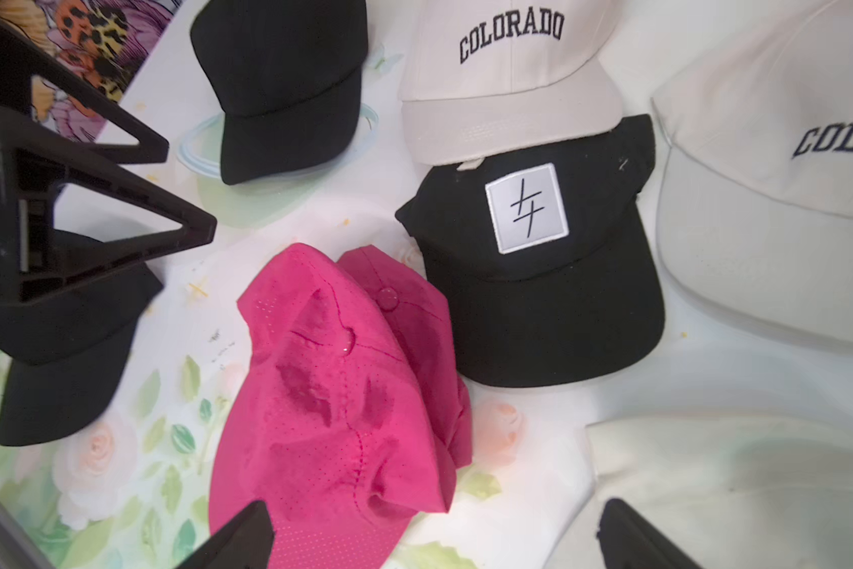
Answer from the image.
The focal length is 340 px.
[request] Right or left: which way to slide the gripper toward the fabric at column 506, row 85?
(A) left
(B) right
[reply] B
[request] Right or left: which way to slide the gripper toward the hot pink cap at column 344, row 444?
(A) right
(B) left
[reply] B
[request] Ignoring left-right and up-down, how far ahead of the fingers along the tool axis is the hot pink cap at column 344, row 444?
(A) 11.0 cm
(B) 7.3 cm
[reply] B
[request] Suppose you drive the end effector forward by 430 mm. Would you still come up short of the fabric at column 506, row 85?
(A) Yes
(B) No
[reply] B
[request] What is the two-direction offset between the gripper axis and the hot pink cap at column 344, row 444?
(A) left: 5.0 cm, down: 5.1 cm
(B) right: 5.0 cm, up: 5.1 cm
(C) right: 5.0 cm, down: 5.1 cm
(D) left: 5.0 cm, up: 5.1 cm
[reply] A
